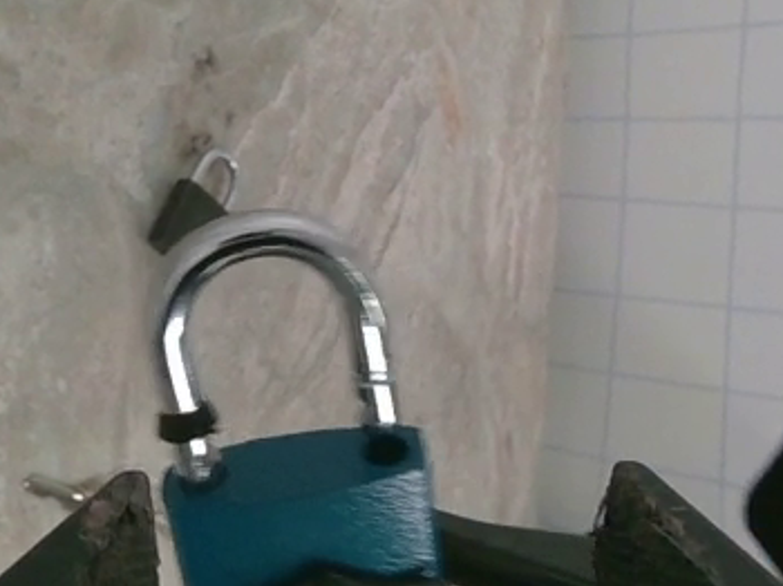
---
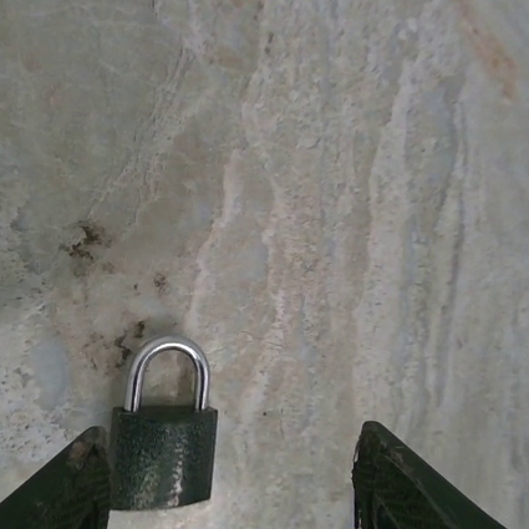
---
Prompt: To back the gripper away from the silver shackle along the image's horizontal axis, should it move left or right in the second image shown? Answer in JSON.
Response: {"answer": "right"}

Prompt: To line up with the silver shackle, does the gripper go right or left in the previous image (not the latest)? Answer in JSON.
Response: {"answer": "left"}

